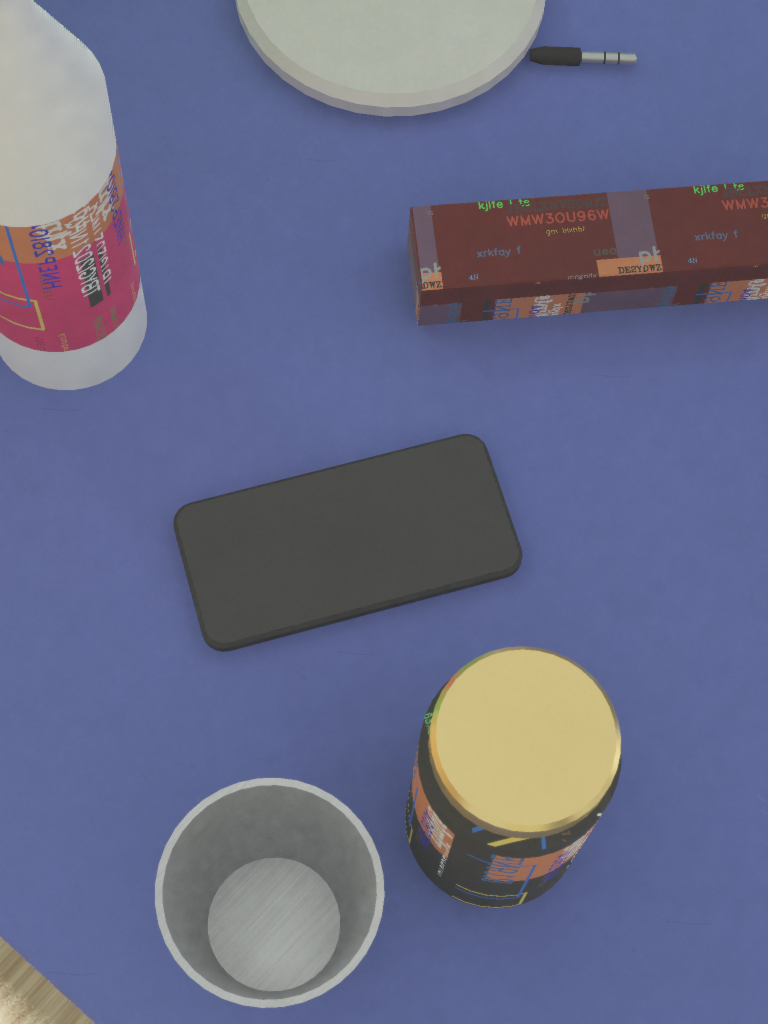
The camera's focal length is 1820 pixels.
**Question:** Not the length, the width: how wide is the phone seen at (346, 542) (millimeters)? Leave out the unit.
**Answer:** 74

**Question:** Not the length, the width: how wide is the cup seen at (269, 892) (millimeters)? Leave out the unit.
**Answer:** 89

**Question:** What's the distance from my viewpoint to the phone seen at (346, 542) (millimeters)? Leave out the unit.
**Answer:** 848

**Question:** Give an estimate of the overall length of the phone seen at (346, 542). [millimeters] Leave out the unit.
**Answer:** 153

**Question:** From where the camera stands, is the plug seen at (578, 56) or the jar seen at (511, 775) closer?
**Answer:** jar

